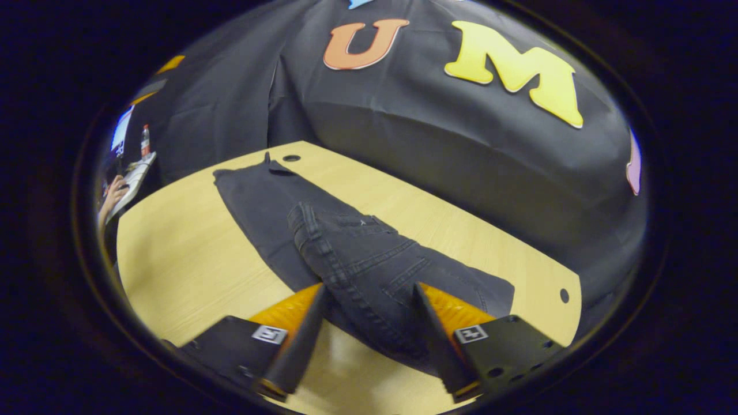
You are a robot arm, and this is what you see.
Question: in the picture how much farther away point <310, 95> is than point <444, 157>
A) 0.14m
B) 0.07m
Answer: B) 0.07m

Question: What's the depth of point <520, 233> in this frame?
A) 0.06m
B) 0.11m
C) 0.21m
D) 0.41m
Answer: D) 0.41m

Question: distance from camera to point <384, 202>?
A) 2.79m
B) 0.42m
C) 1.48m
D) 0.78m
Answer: B) 0.42m

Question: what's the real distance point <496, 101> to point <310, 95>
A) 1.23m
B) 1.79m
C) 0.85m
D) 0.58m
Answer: D) 0.58m

